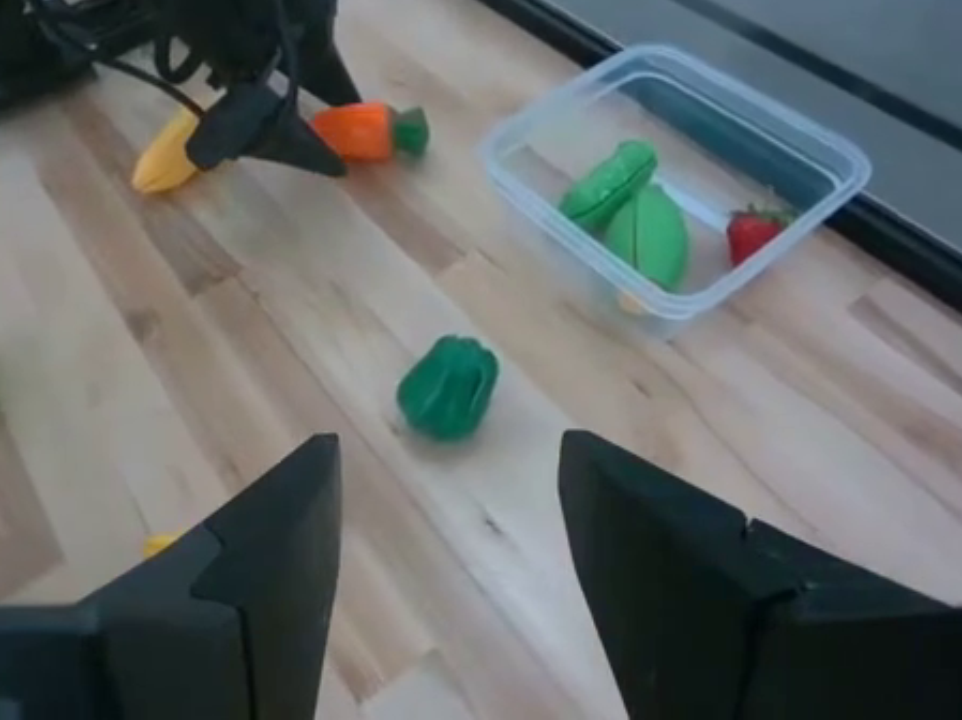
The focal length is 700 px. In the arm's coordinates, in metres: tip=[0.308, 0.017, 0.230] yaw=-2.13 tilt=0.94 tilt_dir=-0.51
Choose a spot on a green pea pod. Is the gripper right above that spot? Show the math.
Green pea pod: pixel (648, 230)
Spot straight below the gripper: (445, 680)
Error right in the picture ~ 0.123 m
Error up in the picture ~ 0.226 m
Picture right, in the arm's axes = (cos(yaw), sin(yaw)) = (cos(-2.13), sin(-2.13)) = (-0.531, -0.848)
Picture up, in the arm's axes = (-sin(yaw), cos(yaw)) = (0.848, -0.531)
Move = error right * picture right + error up * picture up = 0.123 * (-0.531, -0.848) + 0.226 * (0.848, -0.531) = (0.126, -0.224) m
Goal = tip + move = (0.308, 0.017) + (0.126, -0.224) = (0.434, -0.207) m
Length of the move = sqrt(0.126**2 + (-0.224)**2) = 0.257 m
Lined up (within 0.02 m)? 0.257 >= 0.02, so no
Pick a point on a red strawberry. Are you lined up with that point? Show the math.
Red strawberry: pixel (753, 223)
Spot straight below the gripper: (445, 680)
Error right in the picture ~ 0.193 m
Error up in the picture ~ 0.244 m
Picture right, in the arm's axes = (cos(yaw), sin(yaw)) = (cos(-2.13), sin(-2.13)) = (-0.531, -0.848)
Picture up, in the arm's axes = (-sin(yaw), cos(yaw)) = (0.848, -0.531)
Move = error right * picture right + error up * picture up = 0.193 * (-0.531, -0.848) + 0.244 * (0.848, -0.531) = (0.104, -0.293) m
Goal = tip + move = (0.308, 0.017) + (0.104, -0.293) = (0.412, -0.276) m
Length of the move = sqrt(0.104**2 + (-0.293)**2) = 0.311 m
Lined up (within 0.02 m)? 0.311 >= 0.02, so no
